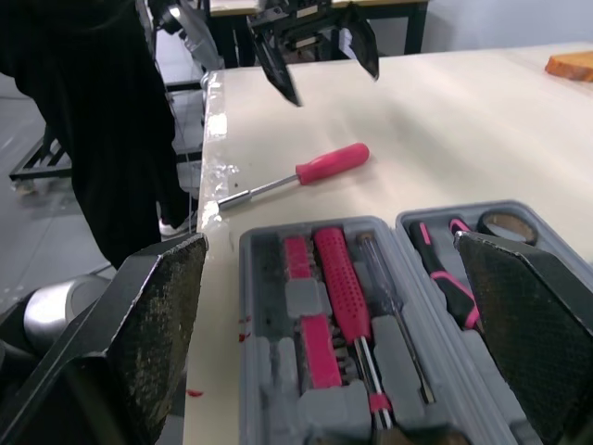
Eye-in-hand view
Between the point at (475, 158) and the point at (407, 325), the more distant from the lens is the point at (475, 158).
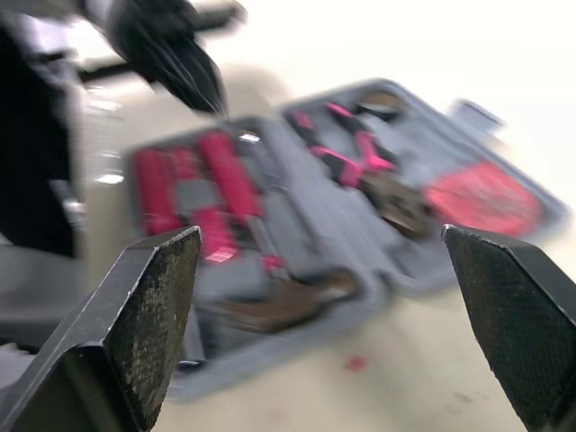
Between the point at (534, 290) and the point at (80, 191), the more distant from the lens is the point at (80, 191).
